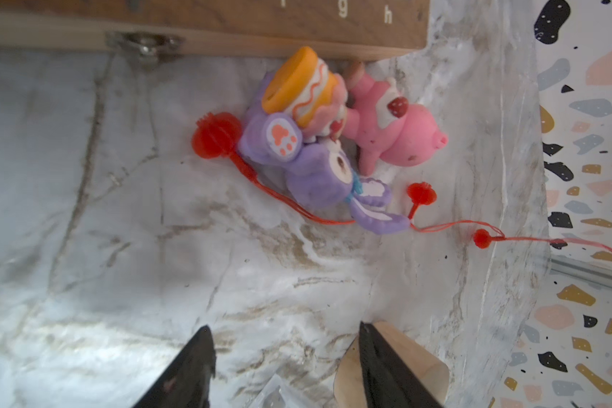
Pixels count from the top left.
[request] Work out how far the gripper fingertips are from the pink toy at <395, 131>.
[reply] around 102mm
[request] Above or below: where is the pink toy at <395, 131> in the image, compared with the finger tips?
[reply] above
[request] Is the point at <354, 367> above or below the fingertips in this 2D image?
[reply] below
